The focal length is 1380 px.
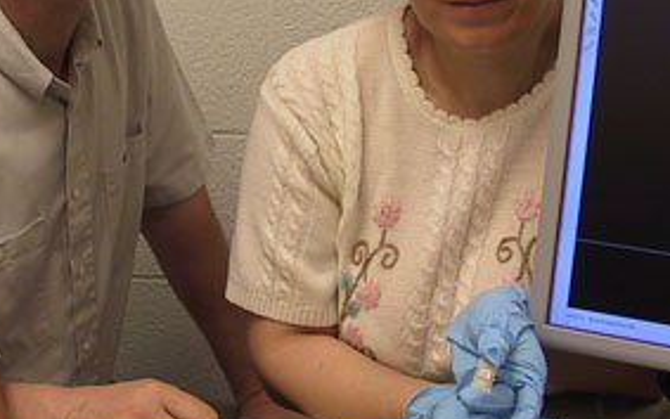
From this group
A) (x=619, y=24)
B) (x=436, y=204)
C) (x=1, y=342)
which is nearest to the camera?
(x=619, y=24)

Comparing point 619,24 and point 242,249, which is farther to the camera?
point 242,249

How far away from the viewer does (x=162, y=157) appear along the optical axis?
2078 millimetres

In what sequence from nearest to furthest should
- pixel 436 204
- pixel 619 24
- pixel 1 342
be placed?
1. pixel 619 24
2. pixel 436 204
3. pixel 1 342

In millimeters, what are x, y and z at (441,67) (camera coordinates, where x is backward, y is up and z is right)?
(-1501, 154, 115)

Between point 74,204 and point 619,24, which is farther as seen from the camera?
point 74,204

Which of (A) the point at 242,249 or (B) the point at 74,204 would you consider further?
(B) the point at 74,204

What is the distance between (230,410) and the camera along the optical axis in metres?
2.37

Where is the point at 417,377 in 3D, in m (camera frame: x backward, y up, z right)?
(-1.46, -0.18, 0.09)

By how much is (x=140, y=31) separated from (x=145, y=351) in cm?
65

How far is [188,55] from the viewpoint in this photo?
2249mm

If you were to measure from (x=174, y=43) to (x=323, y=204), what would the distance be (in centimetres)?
85

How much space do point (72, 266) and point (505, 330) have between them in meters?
0.81

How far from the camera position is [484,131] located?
1.46m

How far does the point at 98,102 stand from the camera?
1857 millimetres

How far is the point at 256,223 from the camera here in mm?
1493

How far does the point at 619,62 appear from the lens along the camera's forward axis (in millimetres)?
1211

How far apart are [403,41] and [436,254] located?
242 millimetres

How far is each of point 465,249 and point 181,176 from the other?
0.74 metres

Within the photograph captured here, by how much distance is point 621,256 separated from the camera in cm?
124

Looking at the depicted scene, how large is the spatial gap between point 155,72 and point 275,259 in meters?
0.64

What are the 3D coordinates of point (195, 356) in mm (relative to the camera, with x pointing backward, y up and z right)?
(-2377, -253, -241)

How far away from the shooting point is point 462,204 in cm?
145
